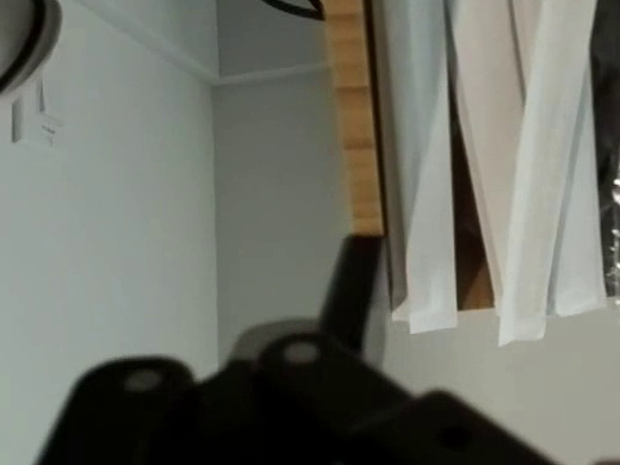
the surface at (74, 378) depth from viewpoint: 71.5cm
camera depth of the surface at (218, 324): 93.0cm
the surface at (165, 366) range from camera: 11.5cm
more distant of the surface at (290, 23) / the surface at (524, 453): the surface at (290, 23)
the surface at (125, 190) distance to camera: 80.4cm
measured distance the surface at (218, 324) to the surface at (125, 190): 19.5cm
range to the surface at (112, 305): 76.8cm
